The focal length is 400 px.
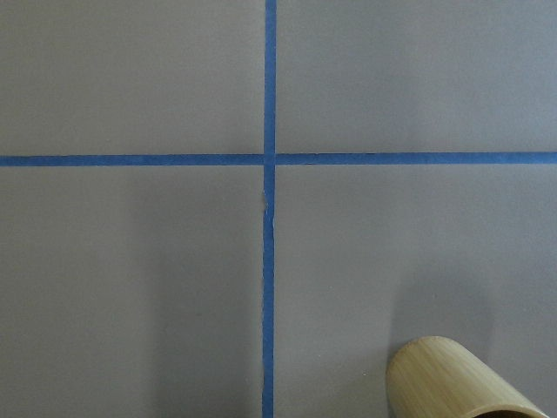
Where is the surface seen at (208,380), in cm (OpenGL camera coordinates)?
(-6.3, -15.4, -35.9)

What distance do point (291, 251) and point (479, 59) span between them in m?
0.236

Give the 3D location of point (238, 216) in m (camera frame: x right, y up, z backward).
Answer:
(-0.037, -0.008, -0.360)

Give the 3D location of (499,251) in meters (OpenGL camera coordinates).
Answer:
(0.191, -0.038, -0.349)

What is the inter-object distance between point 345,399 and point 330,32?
0.324m

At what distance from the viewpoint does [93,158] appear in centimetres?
36.6

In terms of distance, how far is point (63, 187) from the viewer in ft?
1.205

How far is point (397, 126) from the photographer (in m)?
0.355

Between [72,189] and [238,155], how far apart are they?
15.5 cm

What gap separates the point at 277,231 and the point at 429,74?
19.3 cm

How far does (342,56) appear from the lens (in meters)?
0.358

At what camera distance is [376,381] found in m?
0.352

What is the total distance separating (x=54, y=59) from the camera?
1.213ft

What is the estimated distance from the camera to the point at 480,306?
349 millimetres

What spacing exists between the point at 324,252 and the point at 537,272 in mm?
184

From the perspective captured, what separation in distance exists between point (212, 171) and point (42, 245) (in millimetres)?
171

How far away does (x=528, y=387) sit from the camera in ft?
1.133

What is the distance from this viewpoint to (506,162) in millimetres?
350
